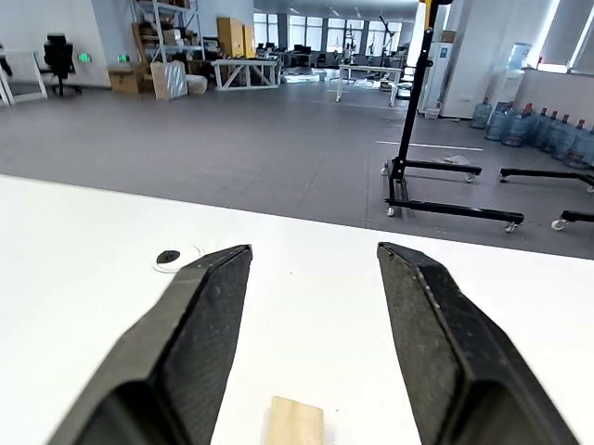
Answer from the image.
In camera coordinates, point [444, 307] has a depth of 0.061 metres.
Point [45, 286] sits 0.294 metres from the camera.
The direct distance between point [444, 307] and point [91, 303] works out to 0.328 metres.
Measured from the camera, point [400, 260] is 0.080 metres away.
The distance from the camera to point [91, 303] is 0.278 metres.
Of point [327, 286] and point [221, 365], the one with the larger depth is point [327, 286].
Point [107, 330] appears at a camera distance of 0.253 metres.
